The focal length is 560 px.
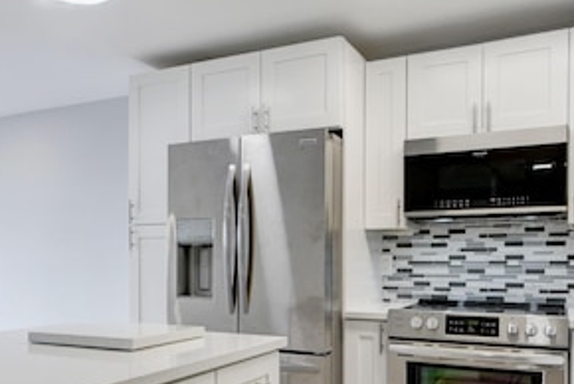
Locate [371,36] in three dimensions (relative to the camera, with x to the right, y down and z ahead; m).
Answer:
(0.46, -0.85, 3.18)

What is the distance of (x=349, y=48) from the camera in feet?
10.0

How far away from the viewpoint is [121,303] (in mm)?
4376

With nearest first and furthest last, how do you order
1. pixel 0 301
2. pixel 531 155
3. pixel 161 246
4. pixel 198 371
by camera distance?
pixel 198 371 < pixel 531 155 < pixel 161 246 < pixel 0 301

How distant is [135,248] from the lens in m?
3.40

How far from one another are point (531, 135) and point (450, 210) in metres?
0.52

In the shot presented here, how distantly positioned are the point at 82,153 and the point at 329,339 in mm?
2856

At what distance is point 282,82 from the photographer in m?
3.08

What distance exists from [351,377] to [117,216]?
2428mm

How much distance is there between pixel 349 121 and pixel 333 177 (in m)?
0.33

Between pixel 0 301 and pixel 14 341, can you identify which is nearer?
pixel 14 341

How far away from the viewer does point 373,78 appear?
3.18 meters

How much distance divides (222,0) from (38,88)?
7.08 feet

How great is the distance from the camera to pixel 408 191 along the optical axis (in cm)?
300

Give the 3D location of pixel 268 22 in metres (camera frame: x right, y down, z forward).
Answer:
(-0.10, -0.87, 2.99)

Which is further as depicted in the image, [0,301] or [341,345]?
[0,301]

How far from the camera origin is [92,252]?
4.52 meters

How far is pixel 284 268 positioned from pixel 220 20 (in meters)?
1.31

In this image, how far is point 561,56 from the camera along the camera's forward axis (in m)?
2.77

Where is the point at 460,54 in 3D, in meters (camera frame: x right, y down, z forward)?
(0.89, -0.70, 2.97)

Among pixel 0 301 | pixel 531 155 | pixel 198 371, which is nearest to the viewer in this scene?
pixel 198 371

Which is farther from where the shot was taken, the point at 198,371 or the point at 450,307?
the point at 450,307

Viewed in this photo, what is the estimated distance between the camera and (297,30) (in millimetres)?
3096
